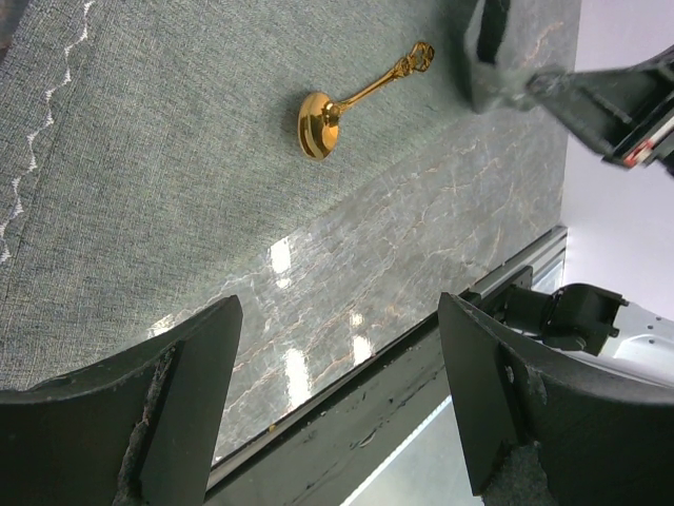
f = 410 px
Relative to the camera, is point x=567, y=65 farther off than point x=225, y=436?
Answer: yes
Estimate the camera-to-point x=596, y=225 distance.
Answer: 788 mm.
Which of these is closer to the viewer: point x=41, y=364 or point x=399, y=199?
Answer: That's point x=41, y=364.
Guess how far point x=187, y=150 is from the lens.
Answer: About 237 mm.
